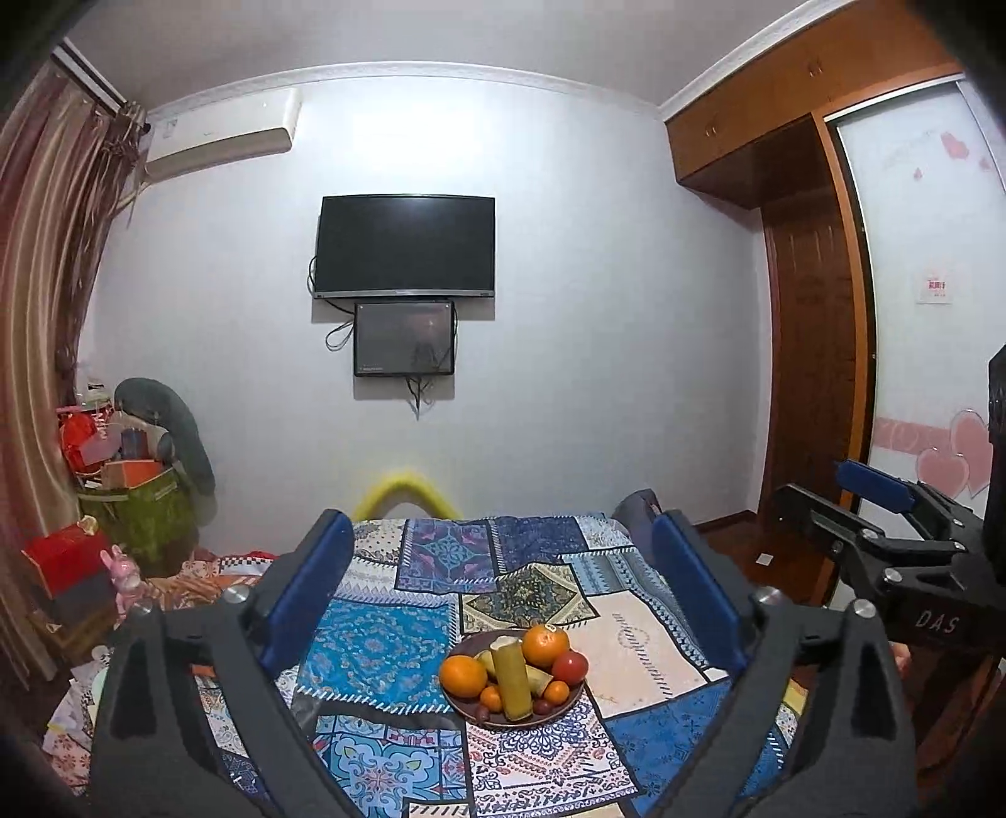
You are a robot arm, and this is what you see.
Input: the TV at <405, 246> vs the patchwork-covered table at <376, 655>, which is further away
A) the TV B) the patchwork-covered table
Output: A)
Input: the smaller screen at <403, 339> vs the dark round plate at <475, 647>, which is further away
A) the dark round plate B) the smaller screen
Output: B)
Input: is the smaller screen at <403, 339> thinner than 0.18 m across
A) Yes B) No
Output: B)
Input: Between the red tomato at <571, 667> and the smaller screen at <403, 339>, how far is it?
A) 1.272 m B) 0.474 m C) 0.777 m
Output: A)
